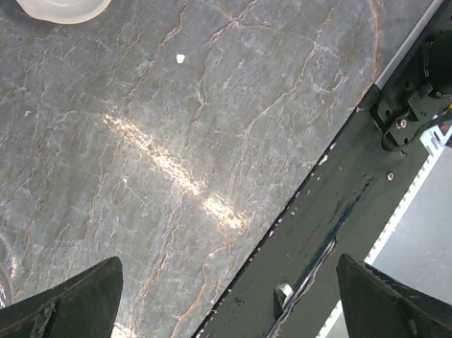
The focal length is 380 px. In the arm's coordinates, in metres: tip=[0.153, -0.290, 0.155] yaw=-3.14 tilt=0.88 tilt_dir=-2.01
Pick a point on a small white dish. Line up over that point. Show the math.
Small white dish: pixel (59, 5)
Spot straight below the gripper: (141, 224)
Offset right in the image ≈ -0.051 m
Offset up in the image ≈ 0.137 m
Image right, in the arm's axes = (cos(yaw), sin(yaw)) = (cos(-3.14), sin(-3.14)) = (-1.000, -0.002)
Image up, in the arm's axes = (-sin(yaw), cos(yaw)) = (0.002, -1.000)
Move = offset right · image right + offset up · image up = -0.051 · (-1.000, -0.002) + 0.137 · (0.002, -1.000) = (0.051, -0.137) m
New position = tip + move = (0.153, -0.290) + (0.051, -0.137) = (0.204, -0.427) m
Distance to move = √(0.051² + (-0.137)²) = 0.146 m
Lined up before moving (within 0.02 m)? 0.146 ≥ 0.02, so no
